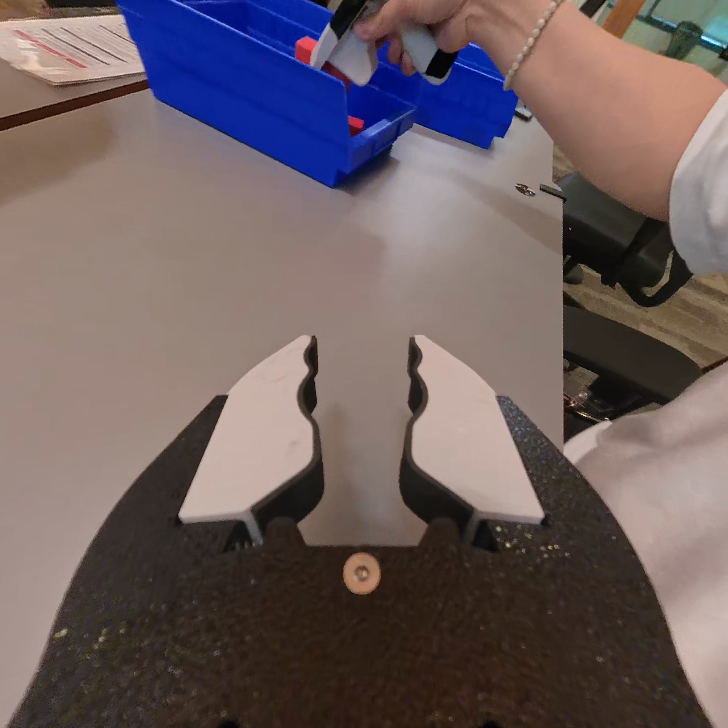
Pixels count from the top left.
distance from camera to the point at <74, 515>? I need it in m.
approximately 0.154 m

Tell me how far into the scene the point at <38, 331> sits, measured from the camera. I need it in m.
approximately 0.199 m

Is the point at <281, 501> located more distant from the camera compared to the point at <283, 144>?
no

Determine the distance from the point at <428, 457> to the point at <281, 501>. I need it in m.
approximately 0.035 m

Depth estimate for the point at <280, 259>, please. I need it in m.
approximately 0.283 m

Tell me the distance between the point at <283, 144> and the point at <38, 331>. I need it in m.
approximately 0.300 m

